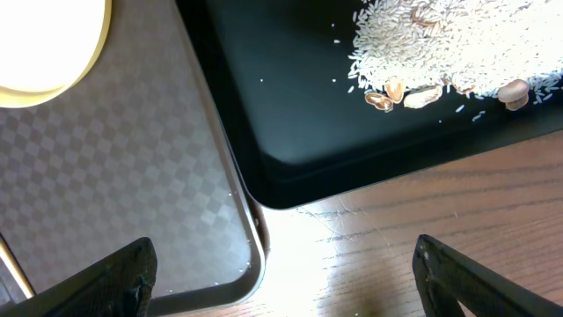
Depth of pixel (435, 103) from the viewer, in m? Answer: 0.214m
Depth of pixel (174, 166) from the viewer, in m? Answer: 0.250m
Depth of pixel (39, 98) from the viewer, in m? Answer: 0.245m
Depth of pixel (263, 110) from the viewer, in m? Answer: 0.230m
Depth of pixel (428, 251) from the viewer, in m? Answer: 0.083m
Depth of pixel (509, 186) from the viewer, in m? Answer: 0.225m
